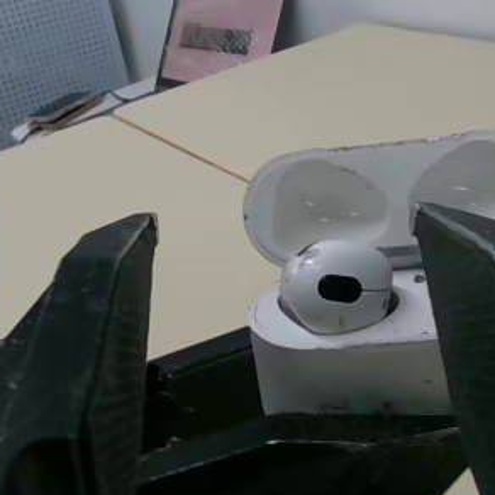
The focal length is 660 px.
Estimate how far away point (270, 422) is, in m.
0.099
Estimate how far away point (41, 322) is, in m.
0.069
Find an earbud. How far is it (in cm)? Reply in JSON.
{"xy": [338, 282], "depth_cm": 10.2}
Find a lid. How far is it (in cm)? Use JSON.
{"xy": [360, 192], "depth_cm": 11.1}
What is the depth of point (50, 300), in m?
0.072
